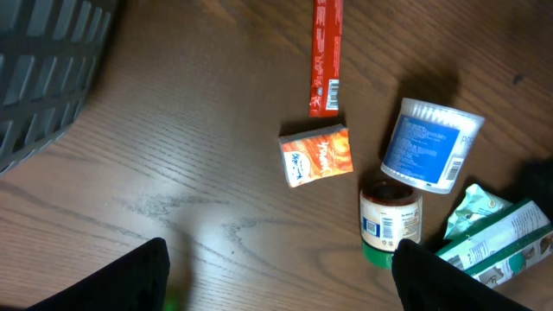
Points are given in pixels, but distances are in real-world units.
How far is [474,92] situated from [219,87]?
1.001ft

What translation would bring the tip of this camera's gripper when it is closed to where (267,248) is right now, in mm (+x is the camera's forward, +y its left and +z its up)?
(258, 13, -83)

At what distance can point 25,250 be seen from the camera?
303 mm

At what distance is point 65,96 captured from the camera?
20.0 centimetres

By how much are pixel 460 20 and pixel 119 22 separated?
358mm

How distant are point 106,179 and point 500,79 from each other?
0.474 meters

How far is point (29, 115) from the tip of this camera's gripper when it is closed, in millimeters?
165

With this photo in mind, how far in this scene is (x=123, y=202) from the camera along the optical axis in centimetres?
30.7

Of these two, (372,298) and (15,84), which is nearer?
(15,84)

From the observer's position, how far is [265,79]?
0.969ft

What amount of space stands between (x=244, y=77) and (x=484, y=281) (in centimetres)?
43.2

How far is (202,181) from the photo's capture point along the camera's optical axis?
0.315 meters

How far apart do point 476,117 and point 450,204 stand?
0.166 m

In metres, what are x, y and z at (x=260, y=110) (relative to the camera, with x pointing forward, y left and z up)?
(0.303, 0.019, 0.049)

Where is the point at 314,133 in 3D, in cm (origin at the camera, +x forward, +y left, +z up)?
(30.2, -3.9, 2.4)

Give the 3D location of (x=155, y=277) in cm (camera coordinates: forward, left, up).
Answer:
(9.2, 4.0, -4.0)

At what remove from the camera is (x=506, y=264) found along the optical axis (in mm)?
392

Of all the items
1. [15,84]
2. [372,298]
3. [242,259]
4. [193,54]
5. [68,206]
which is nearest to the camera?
[15,84]

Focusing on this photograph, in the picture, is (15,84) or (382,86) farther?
(382,86)

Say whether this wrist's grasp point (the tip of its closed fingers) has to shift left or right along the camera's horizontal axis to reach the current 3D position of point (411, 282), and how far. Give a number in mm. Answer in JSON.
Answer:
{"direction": "right", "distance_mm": 40}

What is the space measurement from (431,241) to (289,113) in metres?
0.278

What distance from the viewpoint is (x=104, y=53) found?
26.4cm

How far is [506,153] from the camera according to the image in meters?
0.373

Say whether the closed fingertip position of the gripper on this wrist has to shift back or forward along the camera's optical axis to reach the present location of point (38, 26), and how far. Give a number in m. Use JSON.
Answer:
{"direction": "forward", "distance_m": 0.041}

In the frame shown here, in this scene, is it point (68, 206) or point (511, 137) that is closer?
point (68, 206)

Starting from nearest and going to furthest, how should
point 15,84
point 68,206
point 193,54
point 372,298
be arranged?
point 15,84 → point 193,54 → point 68,206 → point 372,298

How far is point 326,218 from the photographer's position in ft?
1.165
